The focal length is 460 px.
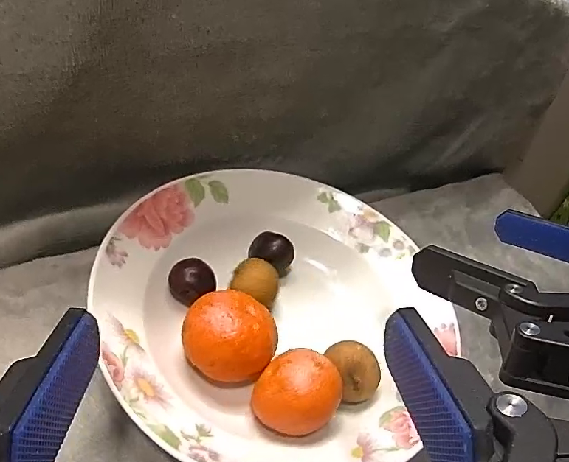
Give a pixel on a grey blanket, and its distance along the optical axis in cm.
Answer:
(103,14), 14.6 cm

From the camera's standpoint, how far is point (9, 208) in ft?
0.653

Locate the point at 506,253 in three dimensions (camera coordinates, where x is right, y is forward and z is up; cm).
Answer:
(17.6, 32.9, -2.1)

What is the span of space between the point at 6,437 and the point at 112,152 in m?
0.162

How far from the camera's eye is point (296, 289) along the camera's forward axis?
24.5 cm

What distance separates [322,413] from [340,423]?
23mm

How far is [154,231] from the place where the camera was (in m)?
0.220

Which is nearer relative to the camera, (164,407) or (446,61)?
(164,407)

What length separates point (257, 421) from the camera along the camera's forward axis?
0.184 m

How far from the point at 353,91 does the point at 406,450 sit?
193 millimetres

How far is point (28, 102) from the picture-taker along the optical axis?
156mm

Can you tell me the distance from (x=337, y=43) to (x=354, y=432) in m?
0.189

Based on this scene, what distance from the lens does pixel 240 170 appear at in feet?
0.845

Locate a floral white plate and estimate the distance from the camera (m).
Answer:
(133,368), 0.166 m

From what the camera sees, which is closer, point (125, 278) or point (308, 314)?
point (125, 278)

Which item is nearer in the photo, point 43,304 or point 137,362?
point 137,362

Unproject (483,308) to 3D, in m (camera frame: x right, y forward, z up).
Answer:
(0.073, 0.153, -0.029)

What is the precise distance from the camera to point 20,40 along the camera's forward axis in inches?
5.38

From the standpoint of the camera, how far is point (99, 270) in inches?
7.22
